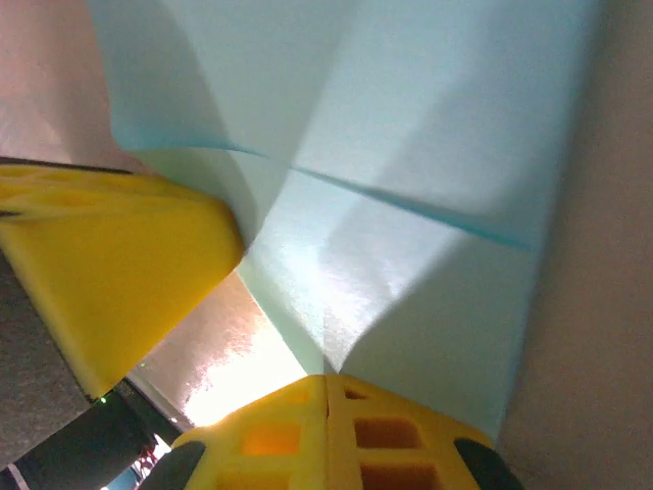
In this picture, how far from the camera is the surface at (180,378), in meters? 0.19m.
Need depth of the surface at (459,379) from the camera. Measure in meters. 0.07m.
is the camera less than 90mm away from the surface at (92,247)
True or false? True.
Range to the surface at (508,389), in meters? 0.06m.
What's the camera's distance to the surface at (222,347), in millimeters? 131mm.
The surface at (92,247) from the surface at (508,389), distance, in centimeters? 7cm.
